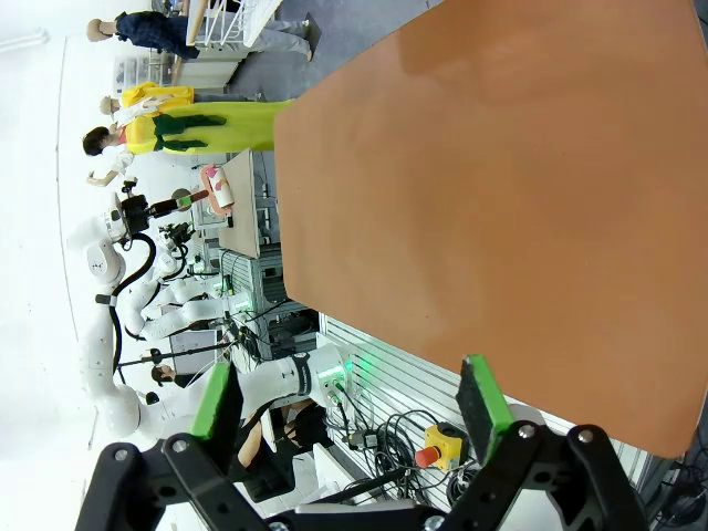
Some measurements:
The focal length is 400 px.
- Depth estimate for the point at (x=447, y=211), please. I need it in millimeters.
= 599
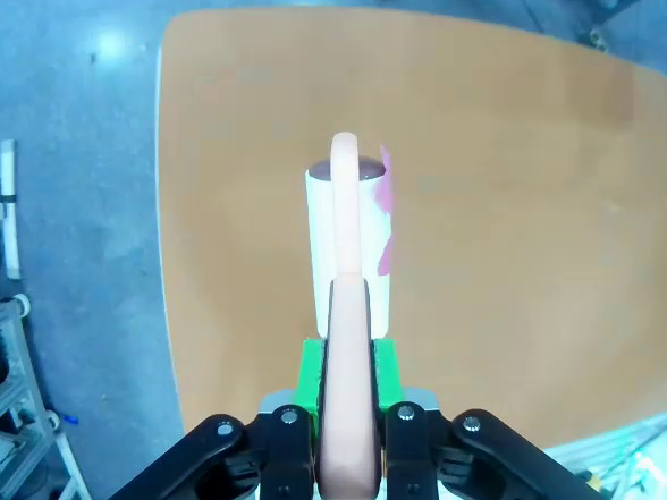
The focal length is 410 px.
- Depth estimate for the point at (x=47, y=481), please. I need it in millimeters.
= 1296
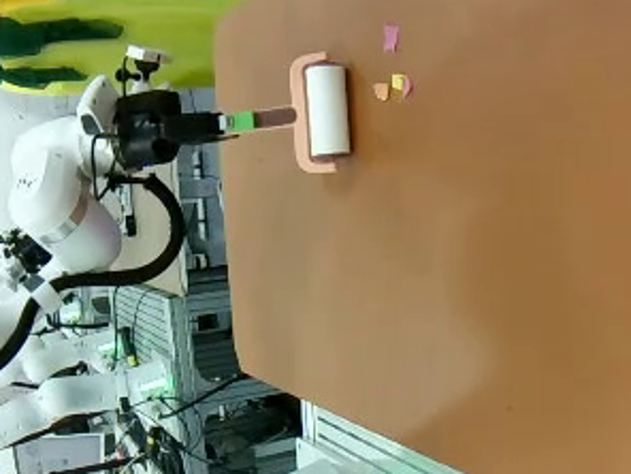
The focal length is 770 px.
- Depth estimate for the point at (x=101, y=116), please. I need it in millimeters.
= 917
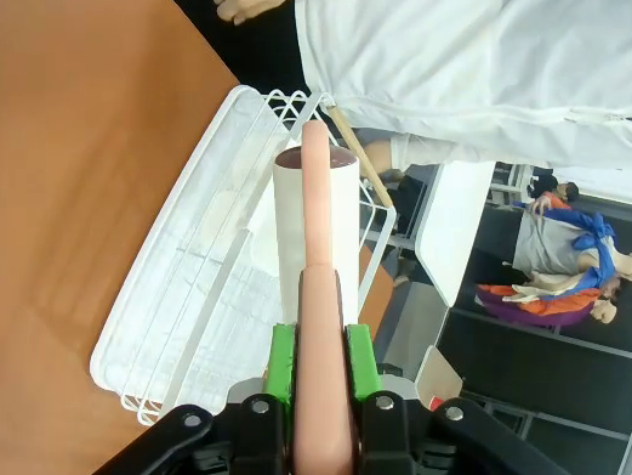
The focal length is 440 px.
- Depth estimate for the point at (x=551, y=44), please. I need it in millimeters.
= 458
